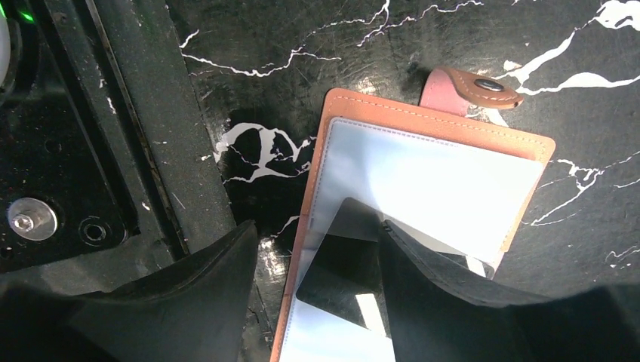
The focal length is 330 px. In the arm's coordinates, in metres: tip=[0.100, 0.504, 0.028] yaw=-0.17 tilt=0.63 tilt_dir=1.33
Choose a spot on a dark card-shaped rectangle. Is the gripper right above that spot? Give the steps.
Dark card-shaped rectangle: pixel (343, 260)
Where the gripper would land: (315, 220)
Gap right in the image ≈ 0.012 m
Gap up in the image ≈ -0.019 m
Image right, in the arm's axes = (cos(yaw), sin(yaw)) = (cos(-0.17), sin(-0.17)) = (0.986, -0.169)
Image up, in the arm's axes = (-sin(yaw), cos(yaw)) = (0.169, 0.986)
Move = gap right * image right + gap up * image up = 0.012 * (0.986, -0.169) + (-0.019) * (0.169, 0.986) = (0.009, -0.021) m
New position = tip + move = (0.100, 0.504) + (0.009, -0.021) = (0.109, 0.483) m
Distance to move = sqrt(0.009^2 + (-0.021)^2) = 0.023 m
Lined up (within 0.02 m)? 0.023 >= 0.02, so no
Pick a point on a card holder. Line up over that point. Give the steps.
Card holder: pixel (434, 124)
Where the gripper would land: (315, 220)
Gap right in the image ≈ 0.052 m
Gap up in the image ≈ 0.045 m
Image right, in the arm's axes = (cos(yaw), sin(yaw)) = (cos(-0.17), sin(-0.17)) = (0.986, -0.169)
Image up, in the arm's axes = (-sin(yaw), cos(yaw)) = (0.169, 0.986)
Move = gap right * image right + gap up * image up = 0.052 * (0.986, -0.169) + 0.045 * (0.169, 0.986) = (0.059, 0.036) m
New position = tip + move = (0.100, 0.504) + (0.059, 0.036) = (0.159, 0.540) m
Distance to move = sqrt(0.059^2 + 0.036^2) = 0.069 m
Lined up before moving (within 0.02 m)? 0.069 >= 0.02, so no
